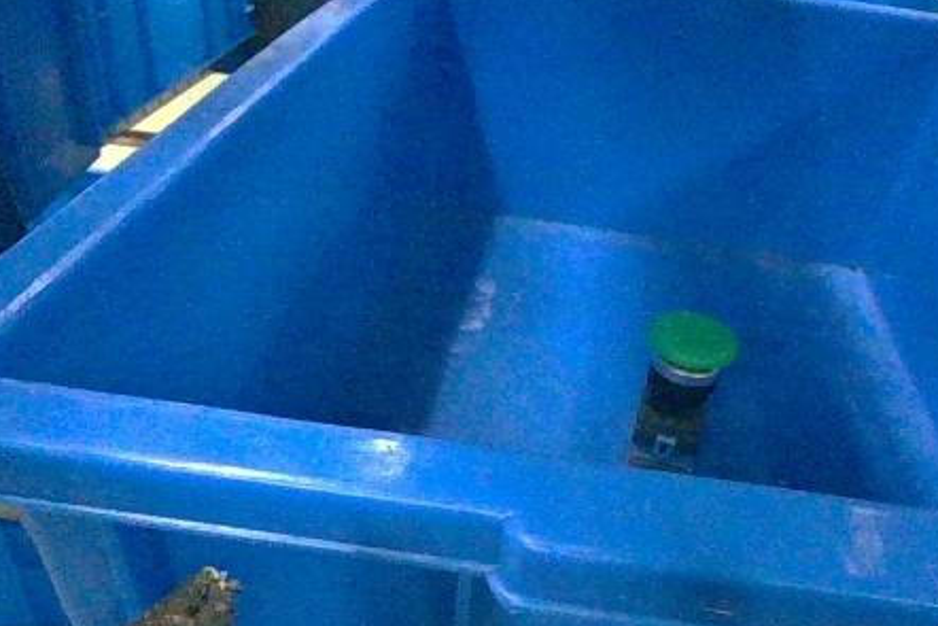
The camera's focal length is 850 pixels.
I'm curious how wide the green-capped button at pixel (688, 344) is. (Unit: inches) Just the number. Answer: 1.5
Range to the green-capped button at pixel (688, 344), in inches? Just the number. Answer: 14.1
